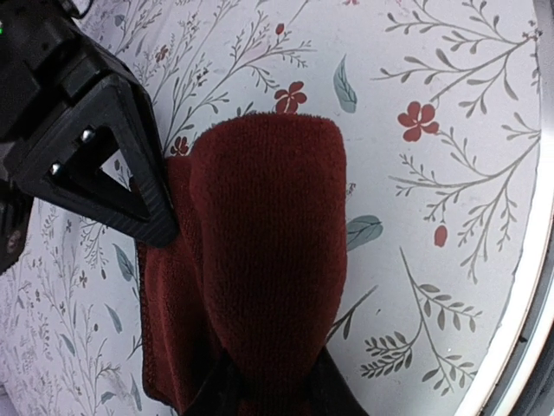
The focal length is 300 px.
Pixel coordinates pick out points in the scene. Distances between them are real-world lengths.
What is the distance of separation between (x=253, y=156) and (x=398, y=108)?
0.078m

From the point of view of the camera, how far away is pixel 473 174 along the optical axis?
0.101m

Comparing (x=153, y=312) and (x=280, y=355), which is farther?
(x=153, y=312)

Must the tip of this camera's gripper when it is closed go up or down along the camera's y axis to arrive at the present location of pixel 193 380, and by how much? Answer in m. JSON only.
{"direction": "down", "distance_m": 0.029}

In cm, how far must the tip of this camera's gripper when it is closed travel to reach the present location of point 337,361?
4.0

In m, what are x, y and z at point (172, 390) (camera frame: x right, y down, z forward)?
(-0.057, 0.105, 0.136)

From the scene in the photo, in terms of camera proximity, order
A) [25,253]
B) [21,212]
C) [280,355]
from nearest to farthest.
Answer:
[280,355] → [21,212] → [25,253]

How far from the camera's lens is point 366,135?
122 millimetres

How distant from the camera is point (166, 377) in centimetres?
14.0

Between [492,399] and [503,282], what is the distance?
6.9 cm

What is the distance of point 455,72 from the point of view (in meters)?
0.106

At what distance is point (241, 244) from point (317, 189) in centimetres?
2.5

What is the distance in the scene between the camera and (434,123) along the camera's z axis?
11.0cm

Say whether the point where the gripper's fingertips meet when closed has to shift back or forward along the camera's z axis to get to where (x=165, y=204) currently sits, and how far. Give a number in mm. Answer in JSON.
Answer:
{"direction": "forward", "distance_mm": 33}

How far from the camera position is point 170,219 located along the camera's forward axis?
5.10 inches

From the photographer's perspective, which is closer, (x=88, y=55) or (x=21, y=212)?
(x=88, y=55)

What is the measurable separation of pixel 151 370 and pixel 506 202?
200 mm

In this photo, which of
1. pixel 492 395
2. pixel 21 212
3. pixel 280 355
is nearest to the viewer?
pixel 280 355

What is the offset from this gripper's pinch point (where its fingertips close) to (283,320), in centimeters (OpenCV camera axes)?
(0.2, -2.1, -2.0)

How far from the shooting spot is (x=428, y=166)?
10.9 centimetres

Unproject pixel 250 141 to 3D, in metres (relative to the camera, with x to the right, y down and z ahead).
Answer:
(-0.006, -0.017, 0.078)

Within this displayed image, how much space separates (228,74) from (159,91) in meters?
0.059

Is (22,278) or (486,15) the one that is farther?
(22,278)

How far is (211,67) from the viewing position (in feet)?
0.547

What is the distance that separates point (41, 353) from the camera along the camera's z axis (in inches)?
9.99

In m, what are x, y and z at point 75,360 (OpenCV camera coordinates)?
(-0.190, 0.149, 0.211)

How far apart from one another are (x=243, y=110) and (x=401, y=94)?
8.1cm
